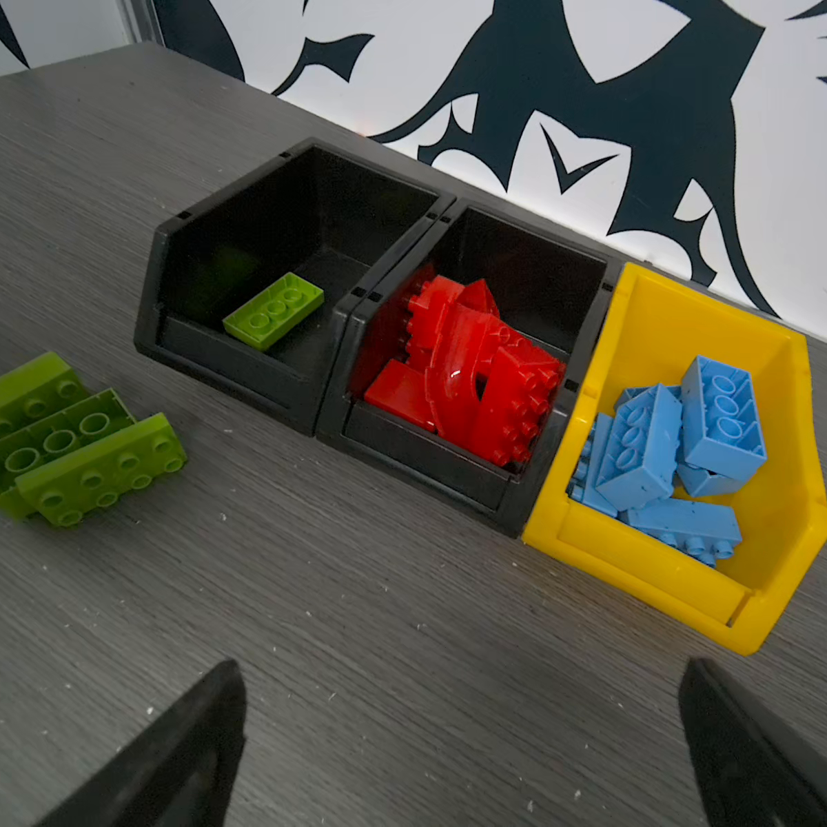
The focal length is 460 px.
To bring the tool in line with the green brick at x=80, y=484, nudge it left.
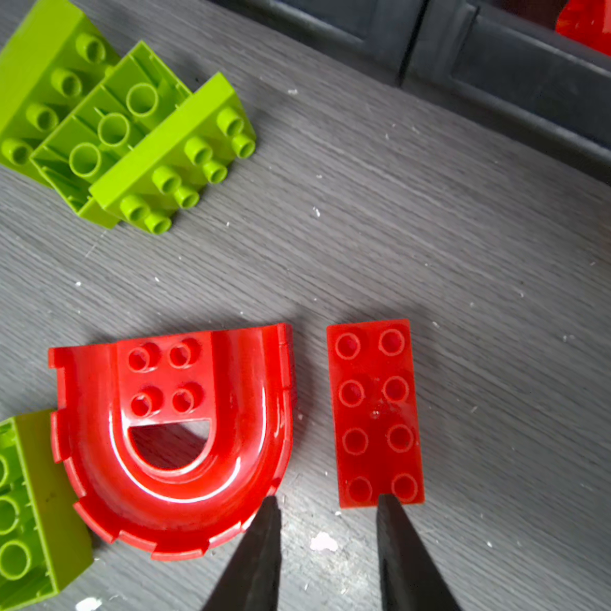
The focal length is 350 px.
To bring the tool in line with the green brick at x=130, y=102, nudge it left.
